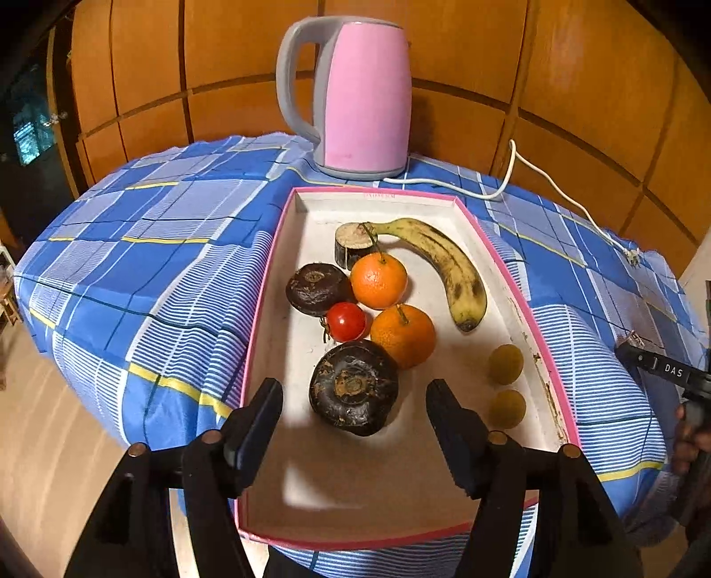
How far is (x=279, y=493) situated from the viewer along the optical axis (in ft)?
0.373

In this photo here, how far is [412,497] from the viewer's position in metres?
0.117

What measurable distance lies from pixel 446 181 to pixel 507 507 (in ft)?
1.396

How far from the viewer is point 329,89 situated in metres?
0.257

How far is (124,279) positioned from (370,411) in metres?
0.272

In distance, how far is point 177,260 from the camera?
230mm

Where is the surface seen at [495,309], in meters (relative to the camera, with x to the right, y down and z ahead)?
(0.118, 0.000, 0.206)

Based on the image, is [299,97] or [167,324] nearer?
[167,324]

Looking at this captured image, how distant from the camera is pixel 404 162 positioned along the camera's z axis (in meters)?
0.359

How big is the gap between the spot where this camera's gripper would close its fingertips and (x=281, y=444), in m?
0.055

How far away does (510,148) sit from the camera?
400 mm

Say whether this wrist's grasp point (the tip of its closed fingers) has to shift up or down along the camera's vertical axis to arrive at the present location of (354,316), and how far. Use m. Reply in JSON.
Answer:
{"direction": "up", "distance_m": 0.031}

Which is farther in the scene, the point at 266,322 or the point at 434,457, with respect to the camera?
the point at 266,322

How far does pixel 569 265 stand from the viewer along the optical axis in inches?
11.21

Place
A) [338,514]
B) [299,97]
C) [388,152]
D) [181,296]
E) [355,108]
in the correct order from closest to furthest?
[338,514], [181,296], [355,108], [388,152], [299,97]

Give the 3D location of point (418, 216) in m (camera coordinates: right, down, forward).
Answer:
(0.072, -0.103, 0.285)

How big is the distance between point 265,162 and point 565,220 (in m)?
0.537

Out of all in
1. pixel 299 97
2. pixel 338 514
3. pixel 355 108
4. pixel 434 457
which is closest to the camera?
pixel 338 514

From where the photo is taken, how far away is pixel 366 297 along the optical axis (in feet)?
0.603

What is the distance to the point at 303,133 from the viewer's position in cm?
30.1

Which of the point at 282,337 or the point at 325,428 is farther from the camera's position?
the point at 282,337

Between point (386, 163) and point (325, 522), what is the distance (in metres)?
0.390

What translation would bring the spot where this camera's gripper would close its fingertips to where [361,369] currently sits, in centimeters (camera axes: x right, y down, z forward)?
(0.4, -0.5, 0.3)

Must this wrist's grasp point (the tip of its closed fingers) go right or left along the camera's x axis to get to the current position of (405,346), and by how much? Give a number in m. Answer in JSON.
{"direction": "right", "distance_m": 0.028}

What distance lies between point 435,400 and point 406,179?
33.1cm

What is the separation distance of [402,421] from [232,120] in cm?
69.9

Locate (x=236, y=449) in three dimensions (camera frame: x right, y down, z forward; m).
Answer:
(-0.035, 0.041, 0.068)
